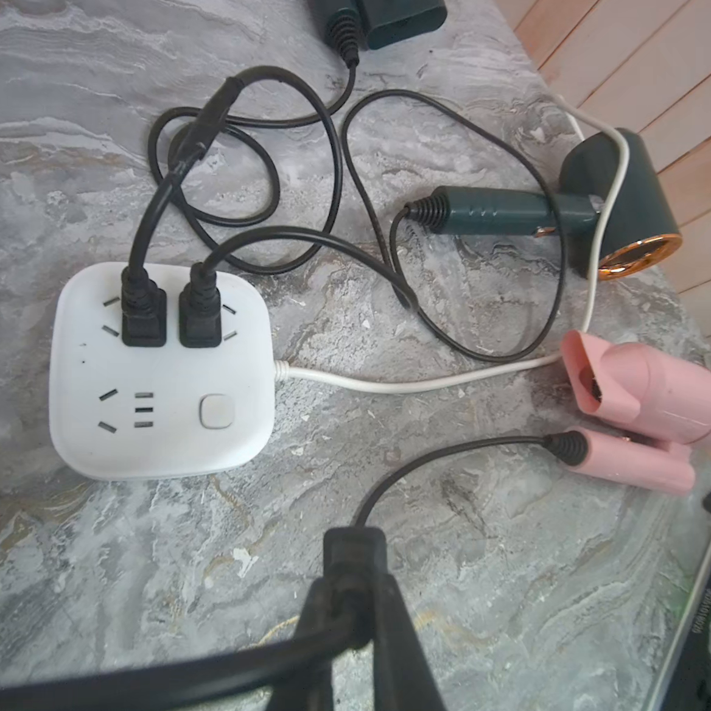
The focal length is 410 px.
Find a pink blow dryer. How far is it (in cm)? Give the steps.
Location: (662, 397)
Edge pixels: (634, 484), (662, 352)
Size in the image = sqrt((662 - 634)^2 + (484 - 352)^2) = 135 px
Actual size ≈ 9.8 cm
Depth = focal length * actual size / size in the image = 410 * 9.8 / 135 = 29.8 cm
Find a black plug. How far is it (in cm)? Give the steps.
Location: (199, 304)
Edge pixels: (200, 263), (200, 347)
Size in the image = 347 - 263 = 84 px
Actual size ≈ 3.9 cm
Depth = focal length * actual size / size in the image = 410 * 3.9 / 84 = 19.0 cm
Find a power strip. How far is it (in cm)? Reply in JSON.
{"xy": [167, 410], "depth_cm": 18.6}
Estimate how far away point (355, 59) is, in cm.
31.3
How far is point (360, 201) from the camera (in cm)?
30.1
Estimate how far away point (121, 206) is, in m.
0.23
